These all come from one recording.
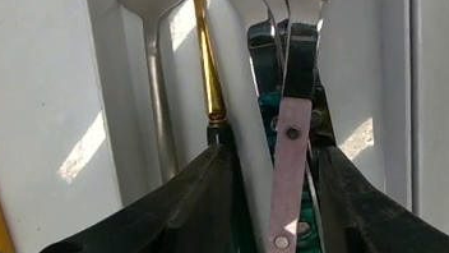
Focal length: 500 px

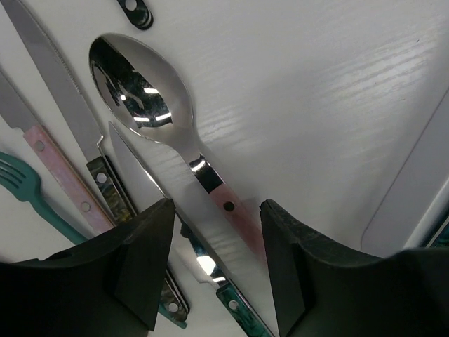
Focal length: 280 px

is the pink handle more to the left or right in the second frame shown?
left

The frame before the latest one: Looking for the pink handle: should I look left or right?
right

